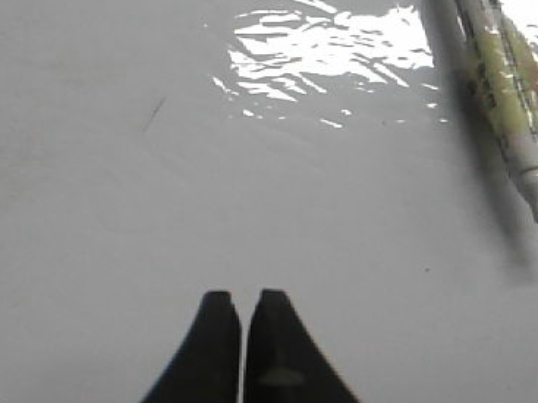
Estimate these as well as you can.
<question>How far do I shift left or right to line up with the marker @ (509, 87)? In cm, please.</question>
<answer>10.0 cm right.</answer>
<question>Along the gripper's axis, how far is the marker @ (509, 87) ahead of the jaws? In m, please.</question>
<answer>Approximately 0.157 m.</answer>
